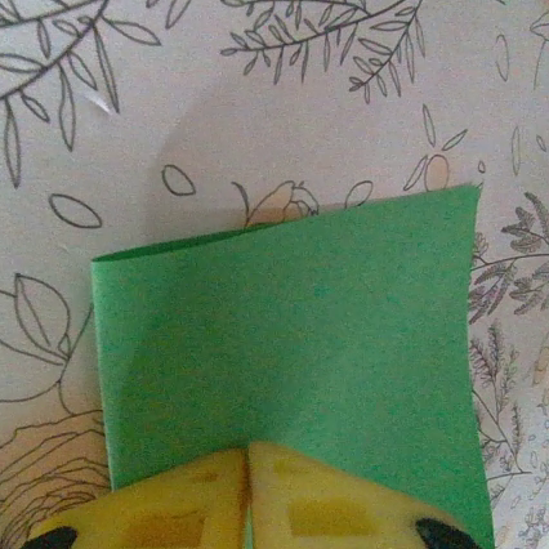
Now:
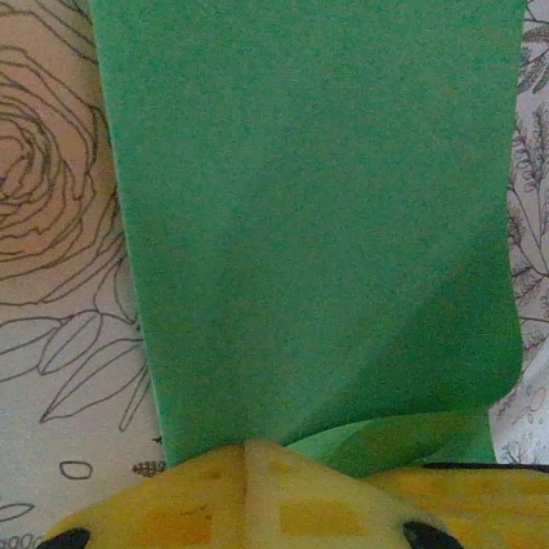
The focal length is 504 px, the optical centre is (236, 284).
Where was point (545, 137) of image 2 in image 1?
[499, 341]
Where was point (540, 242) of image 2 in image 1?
[497, 419]
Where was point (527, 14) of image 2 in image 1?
[480, 263]
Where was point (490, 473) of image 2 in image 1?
out of view
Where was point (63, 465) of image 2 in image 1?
out of view
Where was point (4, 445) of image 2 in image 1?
out of view
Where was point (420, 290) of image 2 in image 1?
hidden
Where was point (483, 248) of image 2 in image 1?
[448, 445]
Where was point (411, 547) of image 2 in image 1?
on the gripper
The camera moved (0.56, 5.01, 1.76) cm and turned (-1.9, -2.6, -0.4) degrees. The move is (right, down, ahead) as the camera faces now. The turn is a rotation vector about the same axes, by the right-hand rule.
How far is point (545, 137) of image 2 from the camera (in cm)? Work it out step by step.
Same point in image 1: (499, 341)
Lens distortion: small
Without the rotation = (499, 341) rotated by (1.9, 2.6, 0.4) degrees = (528, 327)
Parallax in y = 327 - 137 = 190 px
Pixels from centre = 327 - 284 = 43 px
Depth = (focal length * move down - pixels from centre * move ahead) / parallax = (504 * 5.01 - 43 * 1.76) / 190 = (2525.04 - 75.68) / 190 = 2449.36 / 190 = 12.9 cm
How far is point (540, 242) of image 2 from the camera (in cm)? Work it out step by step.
Same point in image 1: (497, 419)
Lens distortion: small
Without the rotation = (497, 419) rotated by (1.9, 2.6, 0.4) degrees = (523, 406)
Parallax in y = 406 - 242 = 164 px
Pixels from centre = 406 - 284 = 122 px
Depth = (focal length * move down - pixels from centre * move ahead) / parallax = (504 * 5.01 - 122 * 1.76) / 164 = (2525.04 - 214.72) / 164 = 2310.32 / 164 = 14.1 cm
